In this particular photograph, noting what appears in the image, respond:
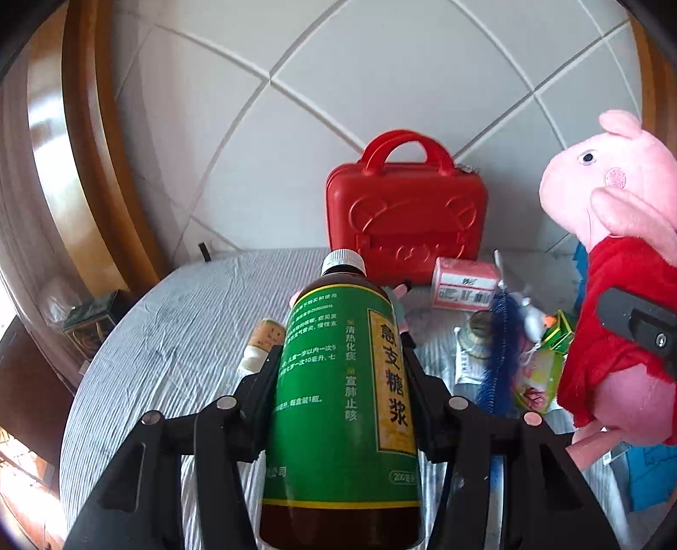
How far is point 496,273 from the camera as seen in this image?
41.0 cm

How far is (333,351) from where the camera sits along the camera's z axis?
0.083m

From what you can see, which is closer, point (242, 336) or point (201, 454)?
point (201, 454)

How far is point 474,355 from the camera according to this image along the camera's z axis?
1.125 feet

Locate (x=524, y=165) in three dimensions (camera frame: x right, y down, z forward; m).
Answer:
(0.444, -0.267, 0.480)

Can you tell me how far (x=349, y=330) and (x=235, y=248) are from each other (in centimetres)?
68.5

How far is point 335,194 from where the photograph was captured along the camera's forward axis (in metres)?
0.415

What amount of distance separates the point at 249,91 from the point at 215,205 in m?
0.306

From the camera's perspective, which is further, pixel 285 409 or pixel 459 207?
pixel 459 207

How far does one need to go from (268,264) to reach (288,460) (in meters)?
0.602

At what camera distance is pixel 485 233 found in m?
0.607

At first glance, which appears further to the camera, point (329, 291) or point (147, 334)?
point (147, 334)

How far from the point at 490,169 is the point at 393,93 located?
277 millimetres

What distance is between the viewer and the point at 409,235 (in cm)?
44.1

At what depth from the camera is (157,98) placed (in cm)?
42.5

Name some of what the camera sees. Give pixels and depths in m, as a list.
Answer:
- small bottle (261, 342): 0.384 m
- striped table cloth (169, 338): 0.460 m
- brown syrup bottle (340, 407): 0.070 m
- pink box (463, 284): 0.426 m
- blue brush (499, 351): 0.326 m
- red carry case (405, 217): 0.422 m

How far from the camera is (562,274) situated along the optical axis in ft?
1.693

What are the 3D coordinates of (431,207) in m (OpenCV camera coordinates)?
(0.153, -0.112, 0.411)
